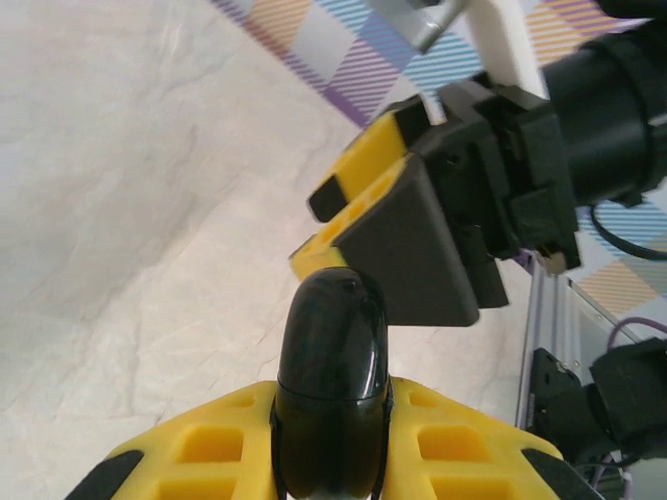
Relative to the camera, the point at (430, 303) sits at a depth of 0.138 m.
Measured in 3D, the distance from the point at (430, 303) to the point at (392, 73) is 0.573 m.
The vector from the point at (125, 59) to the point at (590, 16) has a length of 0.548 m.
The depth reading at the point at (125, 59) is 0.444 m.
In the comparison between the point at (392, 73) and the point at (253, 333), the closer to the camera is the point at (253, 333).
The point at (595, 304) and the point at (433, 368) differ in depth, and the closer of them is the point at (433, 368).
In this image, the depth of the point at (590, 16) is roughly 0.492 m.
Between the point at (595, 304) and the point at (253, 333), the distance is 0.599 m.
